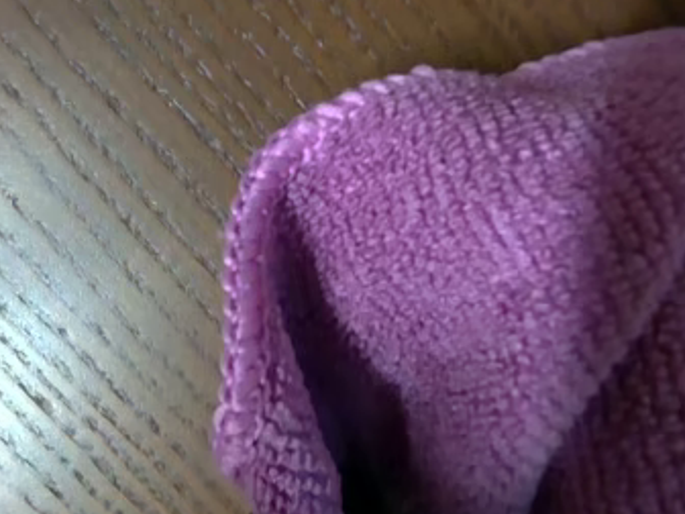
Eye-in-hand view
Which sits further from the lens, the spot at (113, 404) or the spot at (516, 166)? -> The farther one is the spot at (113, 404).
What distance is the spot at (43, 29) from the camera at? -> Depth: 90 mm.
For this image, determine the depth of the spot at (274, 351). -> 78 mm from the camera.
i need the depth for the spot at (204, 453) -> About 97 mm.
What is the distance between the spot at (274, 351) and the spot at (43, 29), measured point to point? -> Around 55 mm.
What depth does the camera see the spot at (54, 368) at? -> Looks like 95 mm.
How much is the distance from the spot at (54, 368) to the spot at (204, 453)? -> 26 mm or so.
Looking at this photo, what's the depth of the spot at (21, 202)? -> Roughly 92 mm.
